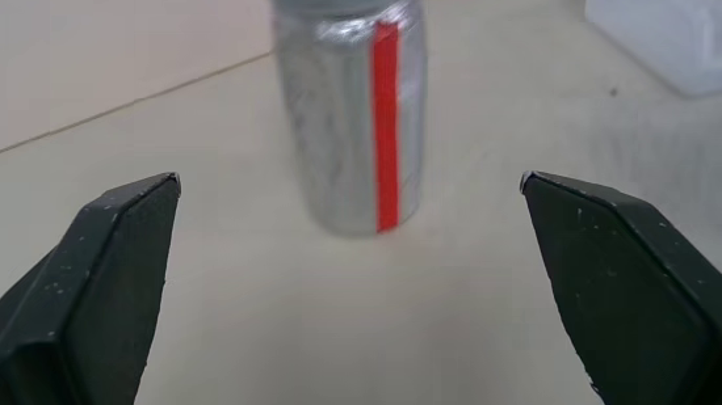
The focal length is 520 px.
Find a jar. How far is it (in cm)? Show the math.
Pixel: (348, 109)
Edges: (283, 92), (427, 69)
Span in pixels = sqrt((427 - 283)^2 + (92 - 69)^2) = 146 px
Physical span: about 5.5 cm
Depth = focal length * physical span / span in pixels = 520 * 5.5 / 146 = 19.6 cm
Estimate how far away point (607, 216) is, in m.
0.077
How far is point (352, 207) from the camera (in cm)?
21.4
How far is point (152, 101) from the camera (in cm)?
30.9
